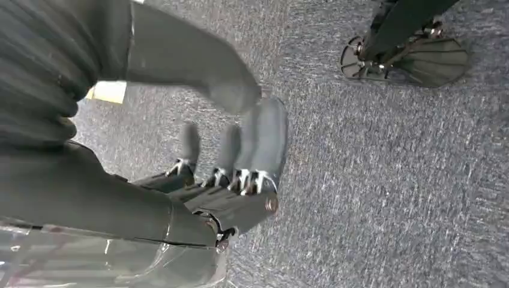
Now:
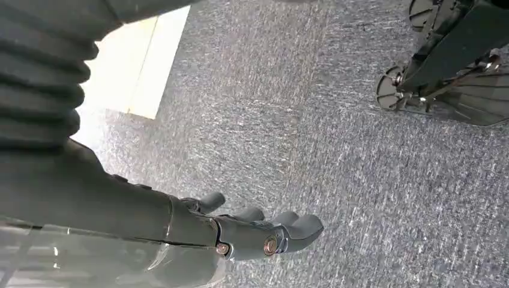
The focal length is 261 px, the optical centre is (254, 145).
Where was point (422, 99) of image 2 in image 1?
[381, 67]
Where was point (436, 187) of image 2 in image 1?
[395, 147]
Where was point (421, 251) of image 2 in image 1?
[384, 205]
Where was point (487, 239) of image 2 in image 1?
[437, 188]
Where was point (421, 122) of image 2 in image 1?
[381, 88]
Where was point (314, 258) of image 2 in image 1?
[291, 222]
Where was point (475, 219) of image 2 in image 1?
[427, 172]
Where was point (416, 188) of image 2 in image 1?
[379, 149]
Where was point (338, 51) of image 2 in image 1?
[303, 23]
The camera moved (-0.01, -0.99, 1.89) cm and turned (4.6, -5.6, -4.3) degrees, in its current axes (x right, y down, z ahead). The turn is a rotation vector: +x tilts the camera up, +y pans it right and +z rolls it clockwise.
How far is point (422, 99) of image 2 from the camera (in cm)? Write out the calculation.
Same point in image 1: (381, 67)
Lens distortion: small
Corrected for the turn = (381, 67) rotated by (-4.6, 5.6, 4.3) degrees = (416, 97)
Shift in x = 416 - 422 = -6 px, too small to triangulate
Depth ~ 47.8 cm
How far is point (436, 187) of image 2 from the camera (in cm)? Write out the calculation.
Same point in image 1: (395, 147)
Lens distortion: small
Corrected for the turn = (395, 147) rotated by (-4.6, 5.6, 4.3) degrees = (429, 181)
Shift in x = 429 - 436 = -7 px, too small to triangulate
Depth ~ 47.9 cm
